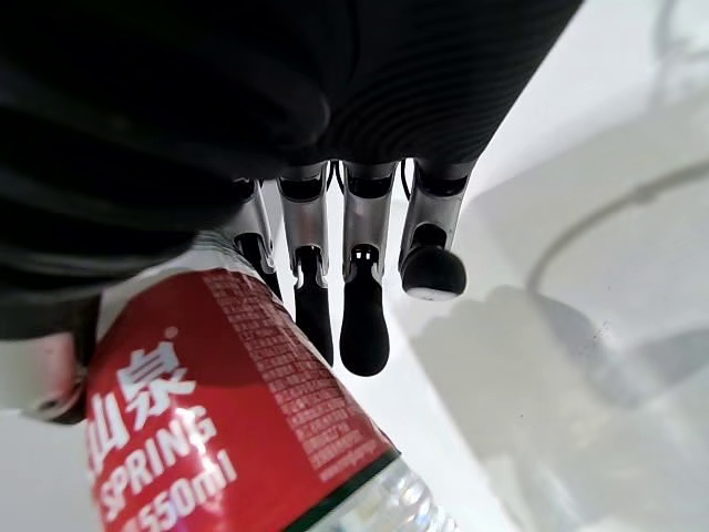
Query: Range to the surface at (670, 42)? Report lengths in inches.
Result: 5.0 in
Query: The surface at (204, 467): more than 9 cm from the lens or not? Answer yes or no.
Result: no
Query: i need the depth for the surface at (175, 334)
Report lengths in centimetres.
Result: 7.1 cm
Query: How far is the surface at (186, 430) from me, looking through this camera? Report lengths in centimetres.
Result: 6.4 cm
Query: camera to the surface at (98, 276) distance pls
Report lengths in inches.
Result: 2.2 in
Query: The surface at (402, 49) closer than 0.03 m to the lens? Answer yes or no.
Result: no
